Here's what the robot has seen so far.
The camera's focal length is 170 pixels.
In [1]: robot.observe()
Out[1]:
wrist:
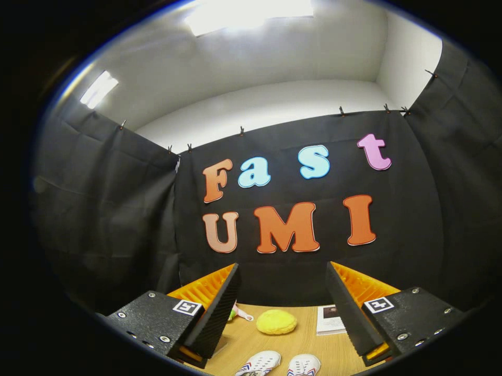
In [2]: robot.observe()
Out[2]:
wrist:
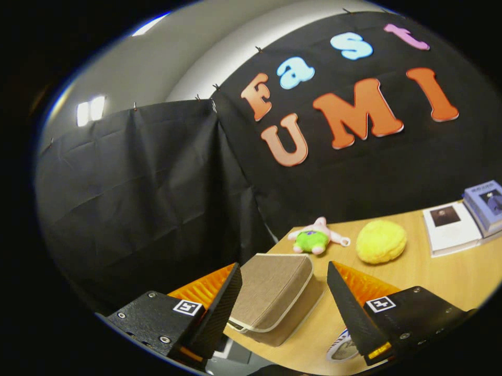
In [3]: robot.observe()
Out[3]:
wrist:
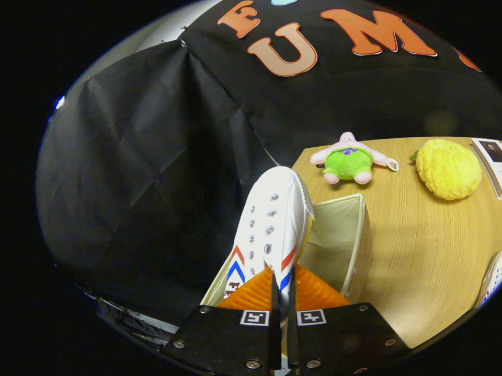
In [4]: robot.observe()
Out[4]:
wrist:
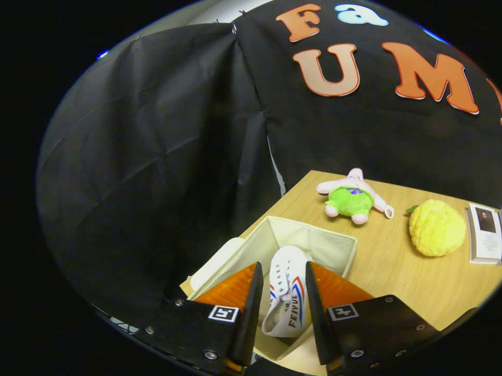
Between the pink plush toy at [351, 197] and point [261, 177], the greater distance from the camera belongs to point [261, 177].
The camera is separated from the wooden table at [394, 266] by 0.25 m.
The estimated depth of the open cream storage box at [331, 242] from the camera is 0.25 m.
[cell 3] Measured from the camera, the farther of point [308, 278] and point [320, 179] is point [320, 179].
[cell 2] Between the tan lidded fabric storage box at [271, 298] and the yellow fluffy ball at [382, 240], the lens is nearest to the tan lidded fabric storage box.
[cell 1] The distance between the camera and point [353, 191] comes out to 0.84 m.
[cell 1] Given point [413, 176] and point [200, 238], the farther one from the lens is point [200, 238].
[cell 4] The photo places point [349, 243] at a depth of 0.23 m.
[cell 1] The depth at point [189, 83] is 1.98 m.
